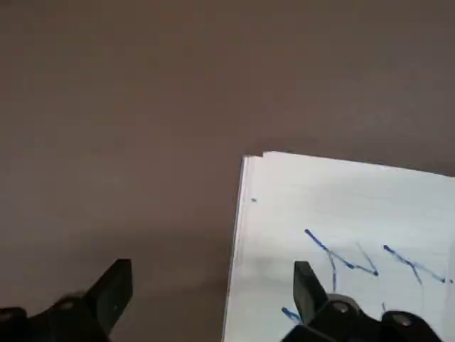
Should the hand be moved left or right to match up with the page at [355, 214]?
right
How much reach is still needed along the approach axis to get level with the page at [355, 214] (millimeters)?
50 millimeters
